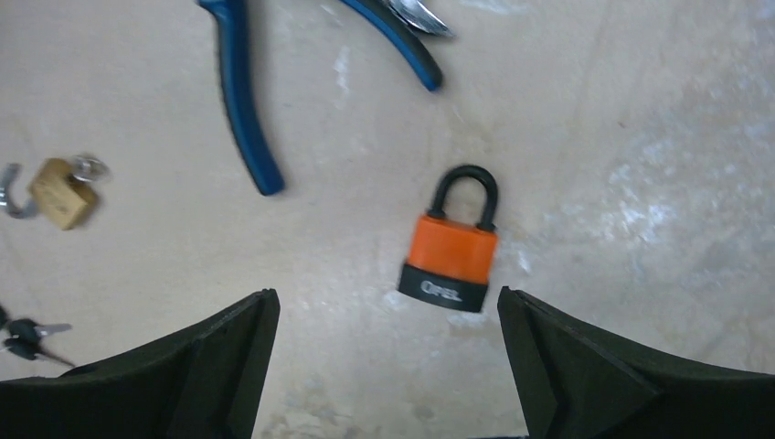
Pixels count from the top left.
### Moving the padlock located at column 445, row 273 horizontally to reach the key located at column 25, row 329: right or left?
left

### How does the padlock compare with the key in distance from the camera? Answer farther or closer.
closer

### width of the padlock more than 2 cm? Write 1 for yes and 0 for no.
1

